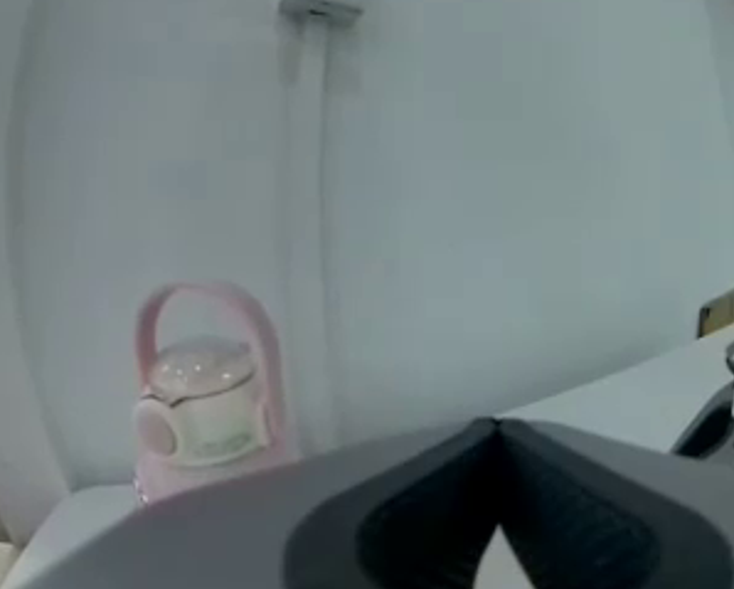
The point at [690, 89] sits 0.619 metres from the camera.
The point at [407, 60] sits 0.385 metres from the camera.
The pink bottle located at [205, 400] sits 0.197 metres from the camera.
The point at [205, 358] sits 0.209 metres from the camera.
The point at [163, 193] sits 0.339 metres from the camera.
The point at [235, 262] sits 0.374 metres from the camera.
